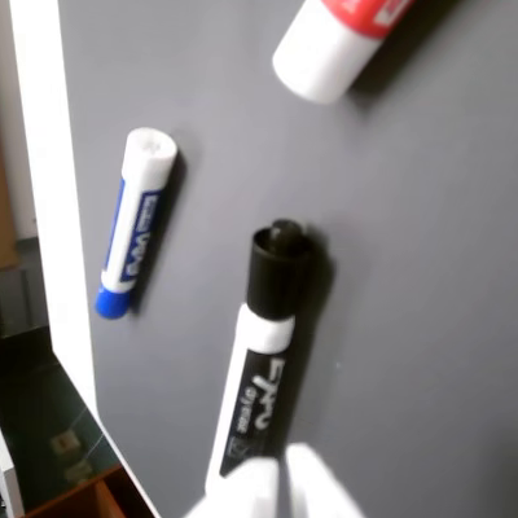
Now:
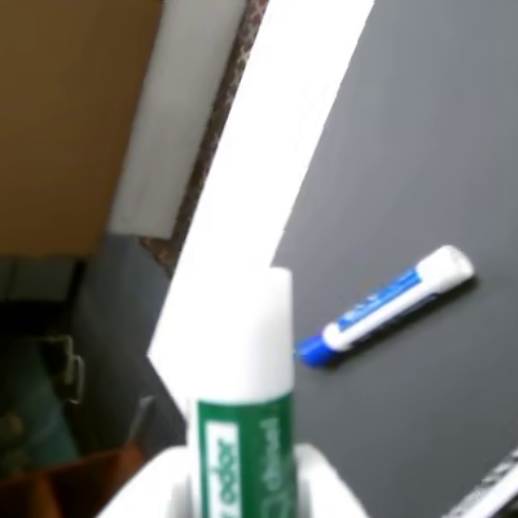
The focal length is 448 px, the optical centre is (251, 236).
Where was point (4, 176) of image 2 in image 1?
out of view
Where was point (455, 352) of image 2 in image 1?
[197, 258]
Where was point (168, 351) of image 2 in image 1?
[62, 339]
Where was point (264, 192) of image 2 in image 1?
[57, 143]
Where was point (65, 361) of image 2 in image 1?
hidden
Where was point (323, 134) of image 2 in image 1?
[65, 55]
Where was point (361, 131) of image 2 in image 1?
[81, 36]
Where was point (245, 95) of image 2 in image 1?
[19, 43]
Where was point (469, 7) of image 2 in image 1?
out of view
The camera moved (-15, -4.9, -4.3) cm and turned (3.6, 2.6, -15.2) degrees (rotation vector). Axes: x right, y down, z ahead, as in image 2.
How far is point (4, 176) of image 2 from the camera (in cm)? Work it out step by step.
Match in image 1: out of view, so can't triangulate
Estimated depth ~ 57.4 cm
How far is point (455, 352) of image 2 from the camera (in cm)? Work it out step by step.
Match in image 1: (197, 258)
Lens distortion: small
With the camera's turn undone = (197, 258) rotated by (-3.6, -2.6, 15.2) degrees = (169, 268)
Shift in x = 169 - 455 = -286 px
Pixels from centre = 169 - 251 = -82 px
Depth = (focal length * move right - pixels from centre * move ahead) / shift = (448 * (-15) - (-82) * (-4.3)) / (-286) = (-6720 - 352.6) / (-286) = -7072.6 / (-286) = 24.7 cm
